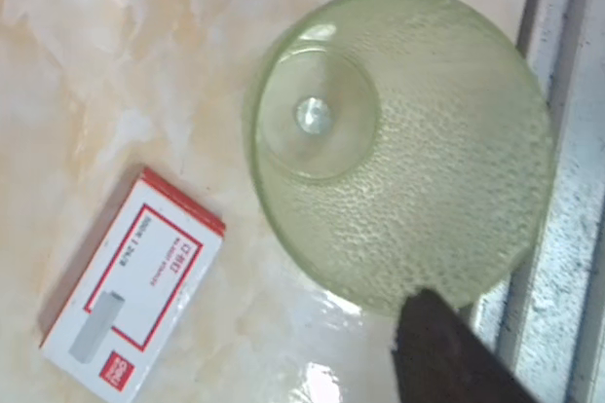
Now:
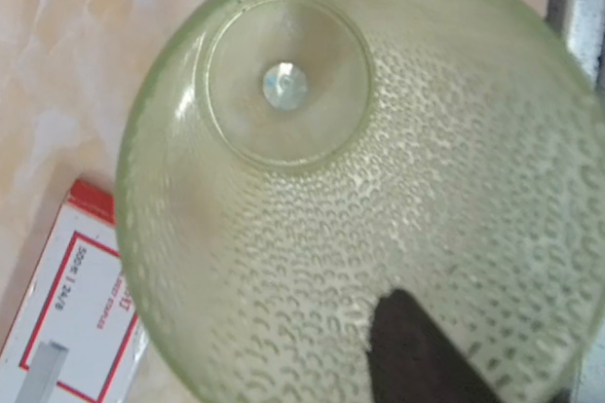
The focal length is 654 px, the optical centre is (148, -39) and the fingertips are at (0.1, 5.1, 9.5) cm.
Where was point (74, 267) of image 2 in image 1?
[139, 232]
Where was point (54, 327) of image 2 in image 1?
[116, 280]
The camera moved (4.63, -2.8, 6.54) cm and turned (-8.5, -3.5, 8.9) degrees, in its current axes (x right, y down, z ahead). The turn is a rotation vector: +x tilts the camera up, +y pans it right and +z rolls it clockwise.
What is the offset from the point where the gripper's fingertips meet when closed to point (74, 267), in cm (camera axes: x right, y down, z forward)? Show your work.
Match in image 1: (139, 232)
Lens distortion: small
Without the rotation = (139, 232) rotated by (8.5, 3.5, -8.9) degrees = (211, 120)
Shift in y = 120 - 267 = -147 px
Pixels from centre = 120 - (-39) = 159 px
Depth = (focal length * move down - pixels from centre * move ahead) / shift = (654 * (-2.8) - 159 * 6.54) / (-147) = (-1831.2 - 1039.86) / (-147) = -2871.06 / (-147) = 19.5 cm
Right of the camera ≈ -2.2 cm
Down from the camera ≈ 8.5 cm
From the fingertips = (right, down, depth) - fingertips = (-2.2, 8.5, 19.5) - (0.1, 5.1, 9.5) = (-2.3, 3.4, 10.0) cm
Would closing now pinch that exact spot? no
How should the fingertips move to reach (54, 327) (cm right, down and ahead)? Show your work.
Match in image 1: (116, 280)
Lens distortion: small
Without the rotation = (116, 280) rotated by (8.5, 3.5, -8.9) degrees = (196, 166)
Shift in y = 166 - 327 = -161 px
Pixels from centre = 166 - (-39) = 205 px
Depth = (focal length * move down - pixels from centre * move ahead) / shift = (654 * (-2.8) - 205 * 6.54) / (-161) = (-1831.2 - 1340.7) / (-161) = -3171.9 / (-161) = 19.7 cm
Right of the camera ≈ -2.9 cm
Down from the camera ≈ 10.3 cm
From the fingertips = (right, down, depth) - fingertips = (-2.9, 10.3, 19.7) - (0.1, 5.1, 9.5) = (-3.0, 5.2, 10.2) cm
Would closing now pinch that exact spot? no
